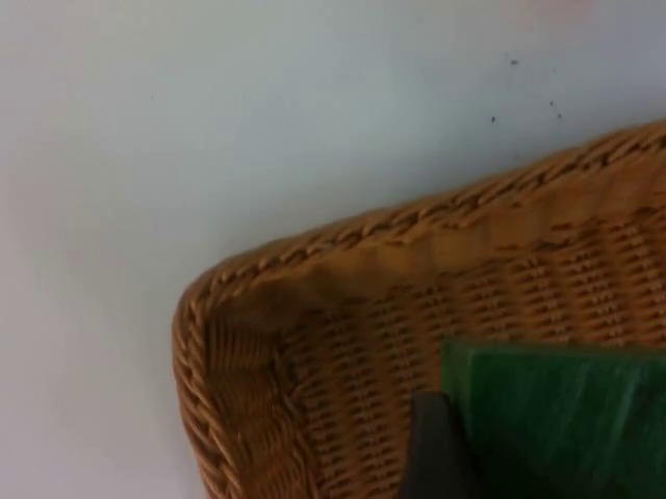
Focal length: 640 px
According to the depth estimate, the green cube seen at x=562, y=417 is 9.9 cm from the camera.
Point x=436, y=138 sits 31.7 cm from the camera.
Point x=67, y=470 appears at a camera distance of 31.5 cm.
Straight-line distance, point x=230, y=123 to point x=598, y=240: 18.8 cm.
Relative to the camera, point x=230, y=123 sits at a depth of 32.4 cm.
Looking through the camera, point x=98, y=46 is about 33.0 cm away.
